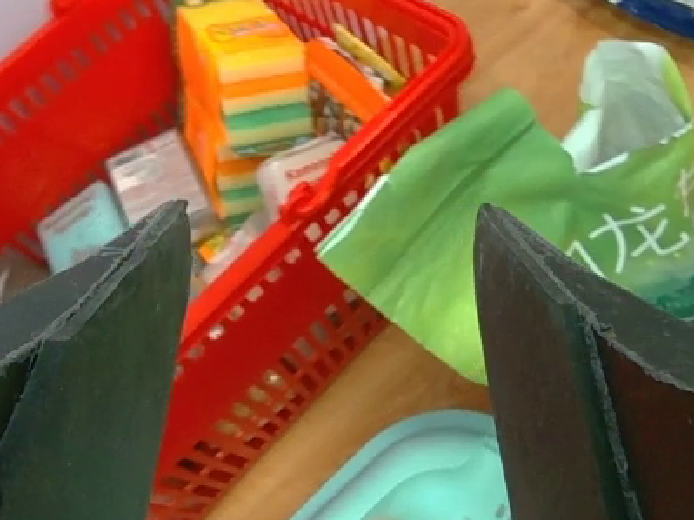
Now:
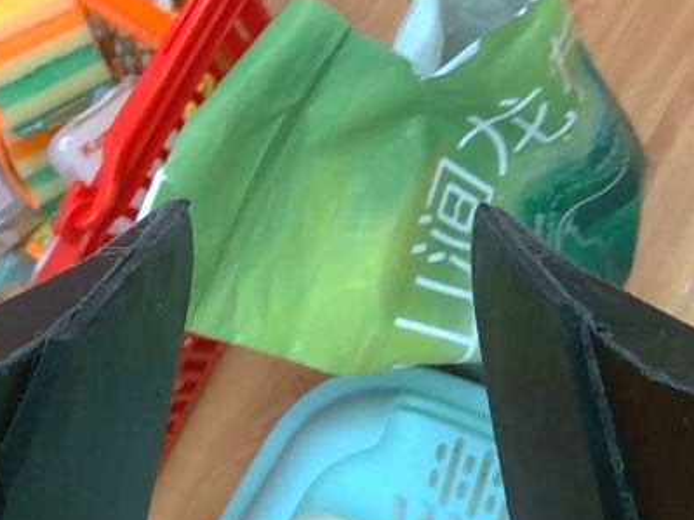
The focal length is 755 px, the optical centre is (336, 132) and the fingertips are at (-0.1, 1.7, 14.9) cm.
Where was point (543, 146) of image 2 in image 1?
[656, 258]
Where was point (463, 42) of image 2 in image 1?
[612, 158]
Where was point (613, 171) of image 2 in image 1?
out of view
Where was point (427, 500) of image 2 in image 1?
out of view
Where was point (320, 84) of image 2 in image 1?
[505, 153]
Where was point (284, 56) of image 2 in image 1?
[488, 124]
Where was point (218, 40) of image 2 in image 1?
[422, 115]
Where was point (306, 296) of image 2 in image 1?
[452, 305]
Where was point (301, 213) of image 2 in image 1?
[464, 243]
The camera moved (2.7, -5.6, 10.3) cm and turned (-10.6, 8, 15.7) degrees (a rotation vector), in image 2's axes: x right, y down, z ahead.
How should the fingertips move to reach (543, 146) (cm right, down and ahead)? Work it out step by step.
In image 1: (656, 258)
Lens distortion: small
Without the rotation = (656, 258) rotated by (10.6, -8, -15.7) degrees = (540, 44)
Disparity in y = 44 - 146 = -102 px
Pixels from centre = 44 - 132 = -88 px
Depth = (focal length × move down - pixels from centre × move ahead) / disparity = (755 × (-5.6) - (-88) × 10.3) / (-102) = (-4228 - (-906.4)) / (-102) = -3321.6 / (-102) = 32.6 cm
Right of the camera = (x - centre x) × depth / focal length = (543 - 336) × 32.6 / 755 = 8.9 cm
Down from the camera = (y - centre y) × depth / focal length = (146 - 132) × 32.6 / 755 = 0.6 cm
From the fingertips = (right, down, depth) - fingertips = (8.9, 0.6, 32.6) - (-0.1, 1.7, 14.9) = (9.0, -1.1, 17.7) cm
Between the fingers? no
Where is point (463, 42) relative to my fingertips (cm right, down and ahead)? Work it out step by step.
In image 1: (612, 158)
Lens distortion: small
Without the rotation = (612, 158) rotated by (10.6, -8, -15.7) degrees = (481, -40)
Disparity in y = -40 - 42 = -82 px
Pixels from centre = -40 - 132 = -172 px
Depth = (focal length × move down - pixels from centre × move ahead) / disparity = (755 × (-5.6) - (-172) × 10.3) / (-82) = (-4228 - (-1771.6)) / (-82) = -2456.4 / (-82) = 30.0 cm
Right of the camera = (x - centre x) × depth / focal length = (463 - 336) × 30.0 / 755 = 5.0 cm
Down from the camera = (y - centre y) × depth / focal length = (42 - 132) × 30.0 / 755 = -3.6 cm
From the fingertips = (right, down, depth) - fingertips = (5.0, -3.6, 30.0) - (-0.1, 1.7, 14.9) = (5.1, -5.3, 15.1) cm
Between the fingers? no
